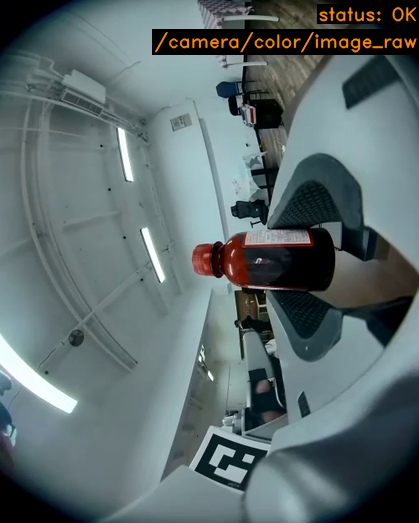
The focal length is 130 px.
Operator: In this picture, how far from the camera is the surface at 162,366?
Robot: 2.06 metres
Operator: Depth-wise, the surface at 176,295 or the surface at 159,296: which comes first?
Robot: the surface at 159,296
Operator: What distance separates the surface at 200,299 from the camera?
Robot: 3.91 metres
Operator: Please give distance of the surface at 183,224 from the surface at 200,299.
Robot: 2.40 metres
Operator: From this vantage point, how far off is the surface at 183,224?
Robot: 3.81 metres
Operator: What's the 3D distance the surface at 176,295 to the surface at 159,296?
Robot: 0.99 metres
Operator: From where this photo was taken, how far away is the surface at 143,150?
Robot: 2.69 metres
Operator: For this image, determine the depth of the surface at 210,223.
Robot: 3.72 metres
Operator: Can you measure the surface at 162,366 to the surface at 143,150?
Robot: 5.47 metres
